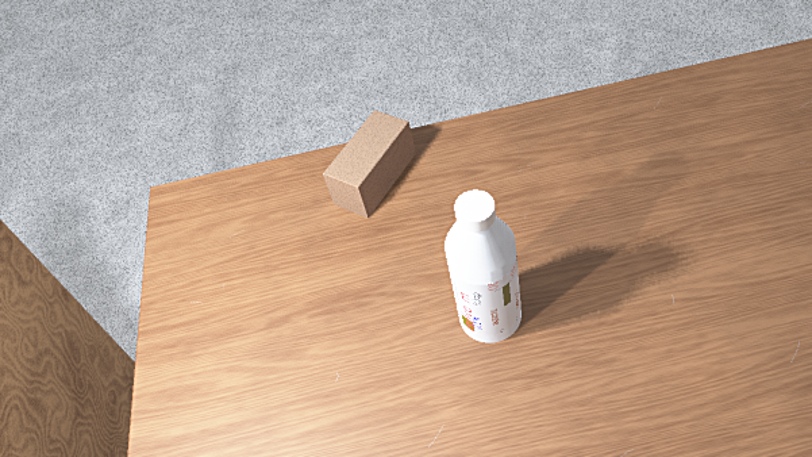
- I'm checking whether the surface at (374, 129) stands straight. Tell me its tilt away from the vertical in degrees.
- 90°
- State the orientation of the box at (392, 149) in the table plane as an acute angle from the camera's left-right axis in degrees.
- 59°
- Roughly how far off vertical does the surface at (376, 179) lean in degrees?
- 0°
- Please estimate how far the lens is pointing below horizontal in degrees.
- 53°
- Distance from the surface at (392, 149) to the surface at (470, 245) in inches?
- 9 inches
